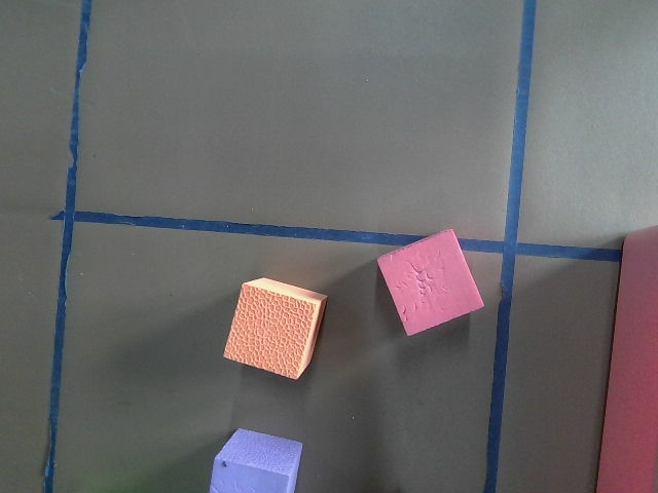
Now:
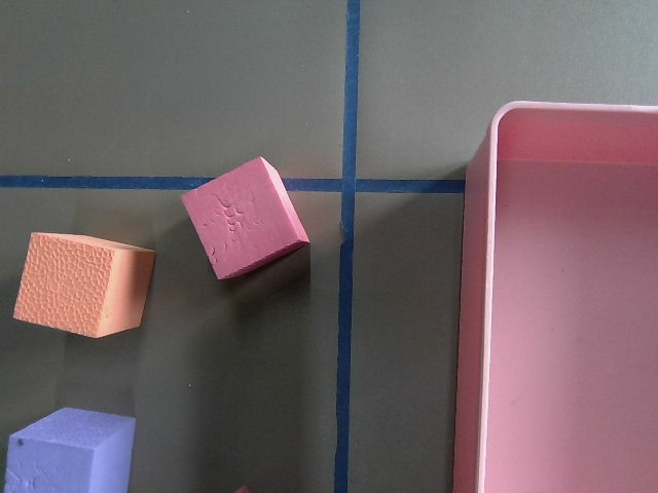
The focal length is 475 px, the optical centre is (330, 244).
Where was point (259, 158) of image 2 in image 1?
[450, 230]
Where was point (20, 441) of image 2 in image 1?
[223, 463]
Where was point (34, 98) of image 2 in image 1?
[222, 151]
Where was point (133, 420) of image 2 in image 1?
[301, 445]
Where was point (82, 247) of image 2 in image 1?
[287, 299]
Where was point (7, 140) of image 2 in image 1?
[196, 187]
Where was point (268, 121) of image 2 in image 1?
[437, 185]
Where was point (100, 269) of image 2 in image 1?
[302, 320]
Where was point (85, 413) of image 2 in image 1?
[260, 435]
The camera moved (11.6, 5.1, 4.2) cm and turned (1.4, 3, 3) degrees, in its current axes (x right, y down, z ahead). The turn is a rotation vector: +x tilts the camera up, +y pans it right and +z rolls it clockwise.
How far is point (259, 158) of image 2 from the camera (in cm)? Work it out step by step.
Match in image 1: (450, 230)
Lens distortion: small
Corrected for the turn = (450, 230) rotated by (-1.4, -3, -3) degrees = (423, 236)
Shift in x = 423 − 259 = 164 px
Pixels from centre = 423 − 330 = 93 px
Depth = (focal length × move right − pixels from centre × move ahead) / shift = (475 × 11.6 − 93 × 4.2) / 164 = (5510 − 390.6) / 164 = 5119.4 / 164 = 31.2 cm
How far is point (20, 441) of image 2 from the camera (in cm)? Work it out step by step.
Match in image 1: (223, 463)
Lens distortion: small
Corrected for the turn = (223, 463) rotated by (-1.4, -3, -3) degrees = (207, 486)
Shift in x = 207 − 20 = 187 px
Pixels from centre = 207 − 330 = -123 px
Depth = (focal length × move right − pixels from centre × move ahead) / shift = (475 × 11.6 − (-123) × 4.2) / 187 = (5510 − (-516.6)) / 187 = 6026.6 / 187 = 32.2 cm
